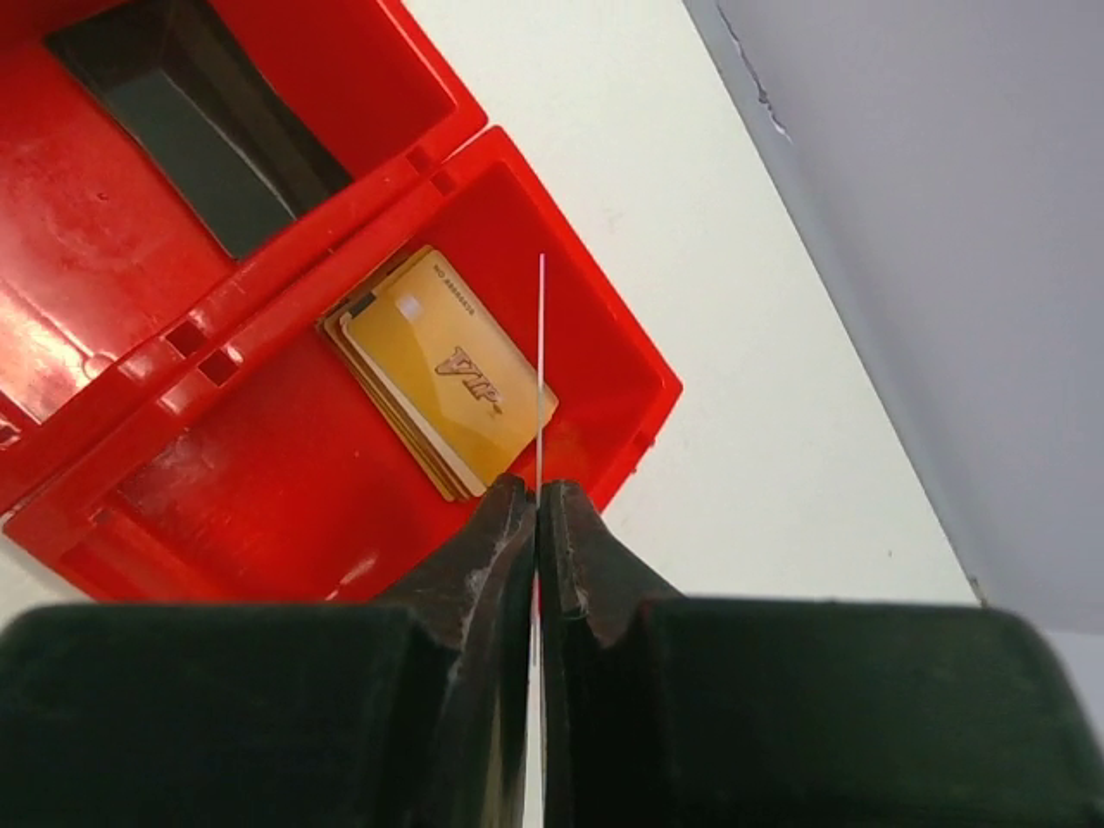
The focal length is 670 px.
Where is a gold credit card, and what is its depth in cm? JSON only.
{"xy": [451, 366], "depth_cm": 26.5}
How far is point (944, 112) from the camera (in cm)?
39.1
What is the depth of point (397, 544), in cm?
26.1
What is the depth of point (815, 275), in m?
0.48
